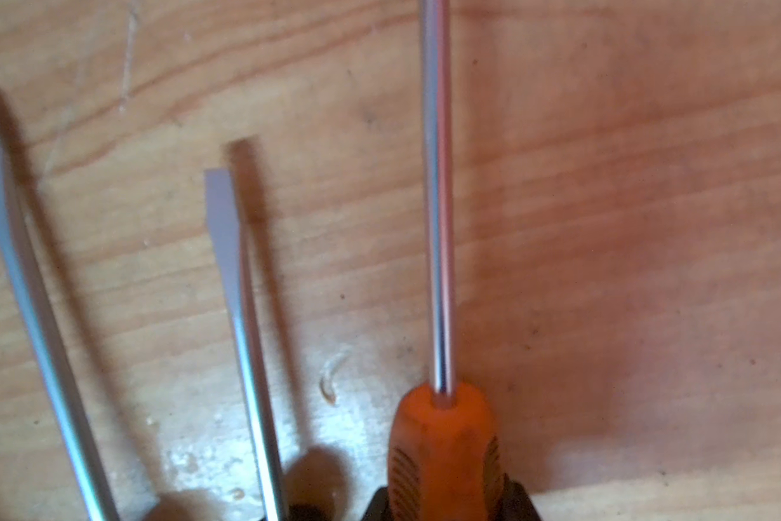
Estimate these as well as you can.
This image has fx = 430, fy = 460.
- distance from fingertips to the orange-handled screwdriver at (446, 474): 25 millimeters
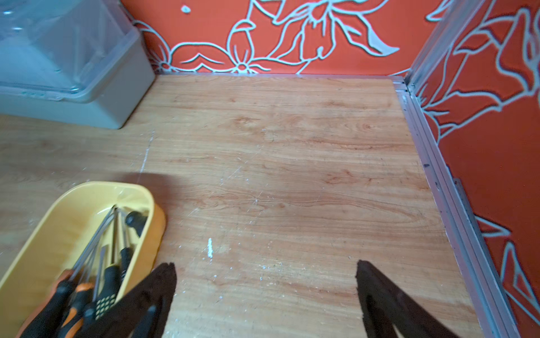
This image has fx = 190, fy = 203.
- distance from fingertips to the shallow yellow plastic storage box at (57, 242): 388 millimeters
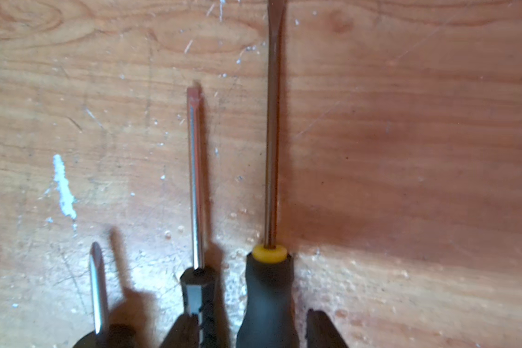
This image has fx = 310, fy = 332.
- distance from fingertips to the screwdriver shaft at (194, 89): 84 millimeters
